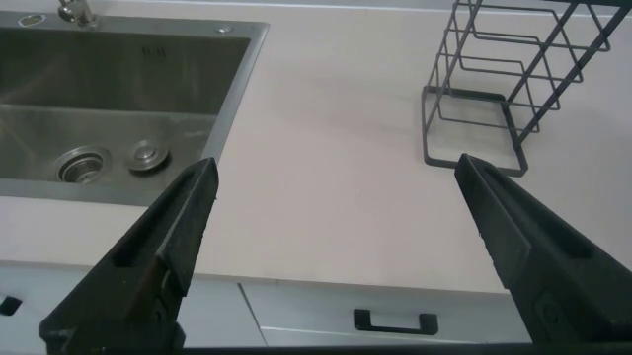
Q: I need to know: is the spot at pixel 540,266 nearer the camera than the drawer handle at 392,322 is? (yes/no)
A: Yes
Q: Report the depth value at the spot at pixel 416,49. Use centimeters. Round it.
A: About 56 cm
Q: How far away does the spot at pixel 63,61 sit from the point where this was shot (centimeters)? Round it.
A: About 63 cm
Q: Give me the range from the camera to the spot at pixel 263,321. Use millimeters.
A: About 435 mm
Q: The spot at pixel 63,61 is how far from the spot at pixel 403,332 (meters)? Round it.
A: About 0.78 m
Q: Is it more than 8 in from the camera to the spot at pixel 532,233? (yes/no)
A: No
